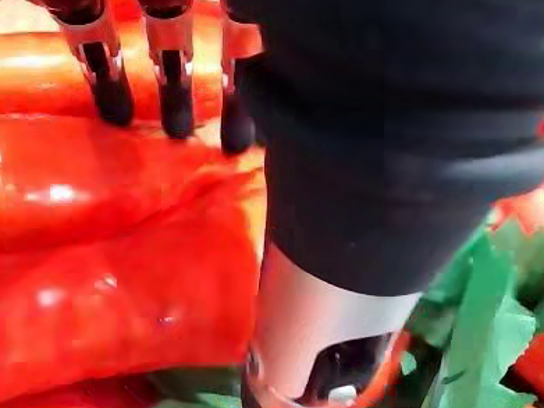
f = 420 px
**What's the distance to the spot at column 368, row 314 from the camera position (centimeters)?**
Approx. 7 cm

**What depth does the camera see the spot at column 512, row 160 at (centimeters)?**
Approx. 6 cm

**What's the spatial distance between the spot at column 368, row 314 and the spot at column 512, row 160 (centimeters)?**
Approx. 3 cm

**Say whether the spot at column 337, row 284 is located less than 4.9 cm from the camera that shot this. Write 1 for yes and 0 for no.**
0

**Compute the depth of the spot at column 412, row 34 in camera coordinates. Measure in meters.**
Approx. 0.05 m

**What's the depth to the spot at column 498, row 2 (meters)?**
Approx. 0.04 m

